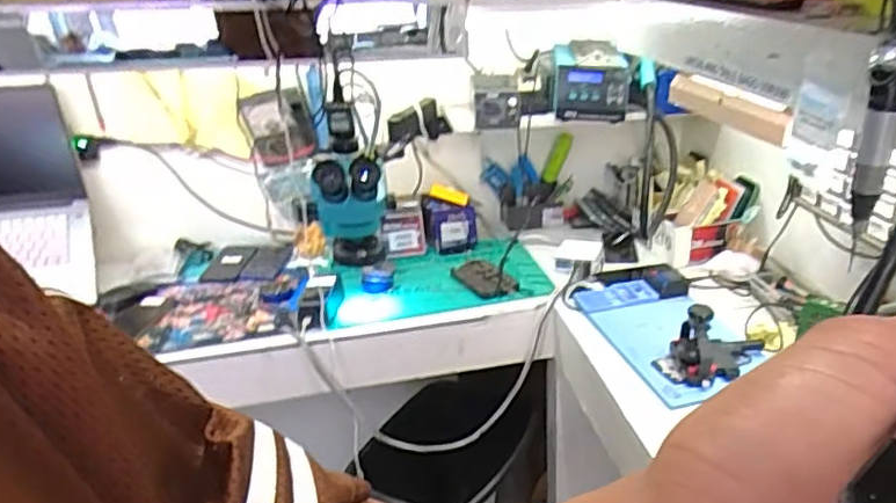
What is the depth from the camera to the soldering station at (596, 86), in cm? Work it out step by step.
Edges: (590, 40), (590, 121)
True size across the view ≈ 16.8 cm
Size in the image = 121 - 40 = 81 px
Focal length ≈ 690 px
Depth = focal length · true size / size in the image = 690 · 16.8 / 81 = 143.1 cm
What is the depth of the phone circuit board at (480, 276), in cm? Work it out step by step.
Edges: (463, 262), (508, 294)
True size across the view ≈ 11.4 cm
Size in the image = √((508 - 463)² + (294 - 262)²) = 55 px
Depth = focal length · true size / size in the image = 690 · 11.4 / 55 = 143.0 cm
